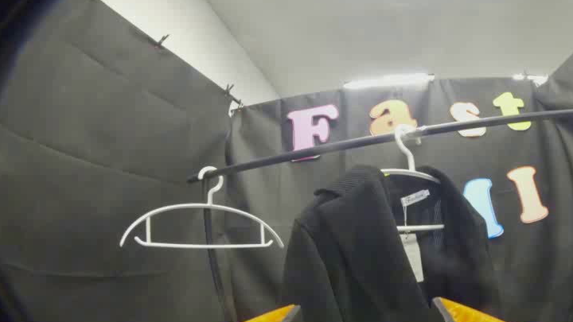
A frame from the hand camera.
Input: Calculate the distance from the point at [169, 237] to the point at [380, 250].
(A) 1.45 m (B) 0.91 m (C) 2.32 m (D) 0.57 m
Output: B
Input: For my depth test, please say which of the point at [169, 237] and the point at [181, 46] is the farther object.
(A) the point at [181, 46] (B) the point at [169, 237]
Output: A
Input: Please tell me the depth of the point at [380, 250] as seen from the camera.
(A) 0.64 m (B) 1.38 m (C) 0.30 m
Output: C
Input: Which is closer: the point at [186, 75], the point at [316, 79]?
(A) the point at [316, 79] (B) the point at [186, 75]
Output: B
Input: Estimate depth: the point at [278, 133].
(A) 6.34 m (B) 0.67 m (C) 2.99 m (D) 1.41 m
Output: D
Input: Please estimate how far the point at [200, 264] lies from the point at [278, 133].
(A) 1.35 m (B) 2.13 m (C) 0.86 m
Output: C
Input: In this photo, does the point at [200, 264] lie less than 0.66 m from the point the shot was taken from?
(A) Yes (B) No
Output: B
